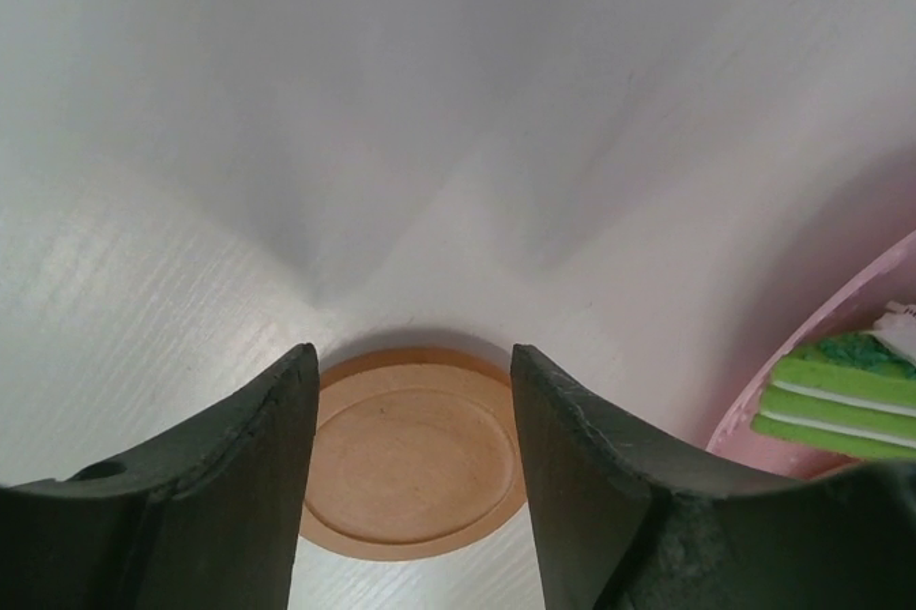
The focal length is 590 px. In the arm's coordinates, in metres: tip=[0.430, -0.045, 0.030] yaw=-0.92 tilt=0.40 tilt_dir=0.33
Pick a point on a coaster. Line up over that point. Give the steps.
Coaster: pixel (413, 454)
Where the gripper would land: (406, 320)
Error right in the picture ≈ 0.001 m
Error up in the picture ≈ -0.040 m
Picture right, in the arm's axes = (cos(yaw), sin(yaw)) = (cos(-0.92), sin(-0.92)) = (0.606, -0.796)
Picture up, in the arm's axes = (-sin(yaw), cos(yaw)) = (0.796, 0.606)
Move = error right * picture right + error up * picture up = 0.001 * (0.606, -0.796) + (-0.040) * (0.796, 0.606) = (-0.031, -0.025) m
Target = tip + move = (0.430, -0.045) + (-0.031, -0.025) = (0.399, -0.070) m
Length of the move = sqrt((-0.031)^2 + (-0.025)^2) = 0.040 m
Lined up already (within 0.02 m)? 0.040 >= 0.02, so no
